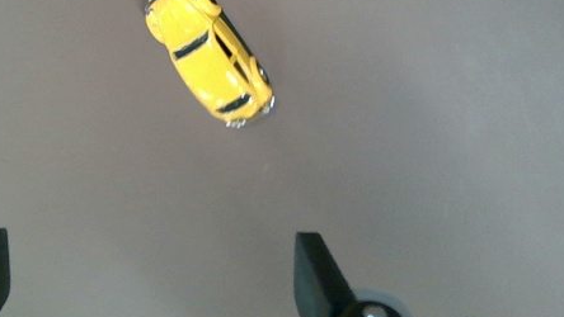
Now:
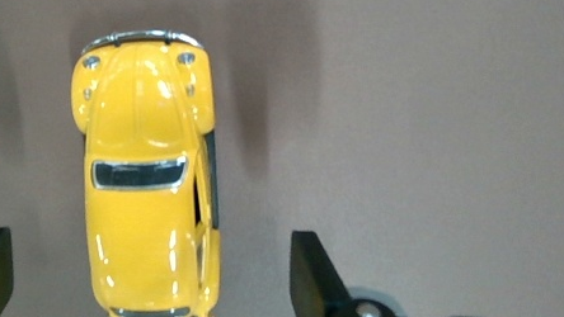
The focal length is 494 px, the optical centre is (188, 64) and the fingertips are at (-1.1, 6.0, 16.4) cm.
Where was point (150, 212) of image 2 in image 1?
[204, 59]
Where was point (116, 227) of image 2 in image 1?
[194, 73]
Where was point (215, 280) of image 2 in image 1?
[260, 78]
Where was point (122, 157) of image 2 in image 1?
[181, 44]
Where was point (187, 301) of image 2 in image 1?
[249, 91]
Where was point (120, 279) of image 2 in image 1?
[210, 93]
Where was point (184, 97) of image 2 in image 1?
[194, 4]
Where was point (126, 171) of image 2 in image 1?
[185, 49]
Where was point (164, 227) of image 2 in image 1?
[214, 63]
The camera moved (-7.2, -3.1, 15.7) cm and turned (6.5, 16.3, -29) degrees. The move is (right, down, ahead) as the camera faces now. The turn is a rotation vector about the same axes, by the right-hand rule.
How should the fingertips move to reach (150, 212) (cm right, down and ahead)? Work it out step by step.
Match in image 1: (204, 59)
Lens distortion: small
With the camera's turn undone = (204, 59) rotated by (-6.5, -16.3, 29) degrees = (53, 87)
Shift in y = 87 - 212 = -125 px
Pixels from centre = 87 - 64 = 23 px
Depth = (focal length * move down - pixels from centre * move ahead) / shift = (494 * (-3.1) - 23 * 15.7) / (-125) = (-1531.4 - 361.1) / (-125) = -1892.5 / (-125) = 15.1 cm
Right of the camera = (x - centre x) * depth / focal length = (150 - 188) * 15.1 / 494 = -1.2 cm
Down from the camera = (y - centre y) * depth / focal length = (212 - 64) * 15.1 / 494 = 4.5 cm
Offset = (right, down, depth) - fingertips = (-1.2, 4.5, 15.1) - (-1.1, 6.0, 16.4) = (-0.1, -1.5, -1.3) cm
Is that point where the fingertips would close? maybe
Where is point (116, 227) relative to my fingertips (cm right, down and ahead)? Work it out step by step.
Match in image 1: (194, 73)
Lens distortion: small
With the camera's turn undone = (194, 73) rotated by (-6.5, -16.3, 29) degrees = (36, 94)
Shift in y = 94 - 227 = -133 px
Pixels from centre = 94 - 64 = 30 px
Depth = (focal length * move down - pixels from centre * move ahead) / shift = (494 * (-3.1) - 30 * 15.7) / (-133) = (-1531.4 - 471) / (-133) = -2002.4 / (-133) = 15.1 cm
Right of the camera = (x - centre x) * depth / focal length = (116 - 188) * 15.1 / 494 = -2.2 cm
Down from the camera = (y - centre y) * depth / focal length = (227 - 64) * 15.1 / 494 = 5.0 cm
Offset = (right, down, depth) - fingertips = (-2.2, 5.0, 15.1) - (-1.1, 6.0, 16.4) = (-1.1, -1.0, -1.3) cm
Is that point where the fingertips would close? maybe
